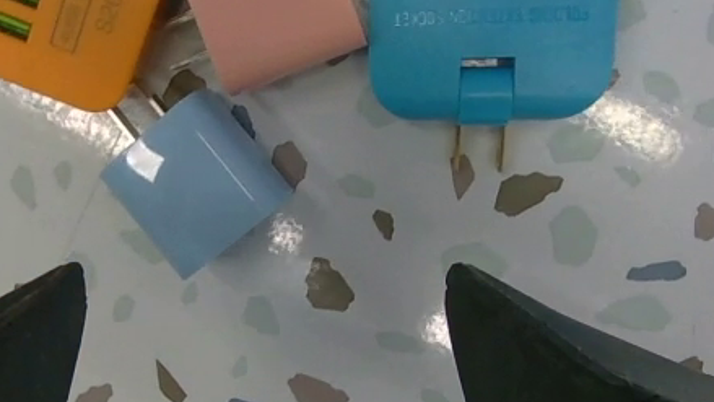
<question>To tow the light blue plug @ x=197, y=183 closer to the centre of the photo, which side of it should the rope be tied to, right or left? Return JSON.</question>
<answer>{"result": "right"}</answer>
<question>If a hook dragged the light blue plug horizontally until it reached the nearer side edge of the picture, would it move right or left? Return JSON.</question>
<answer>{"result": "left"}</answer>
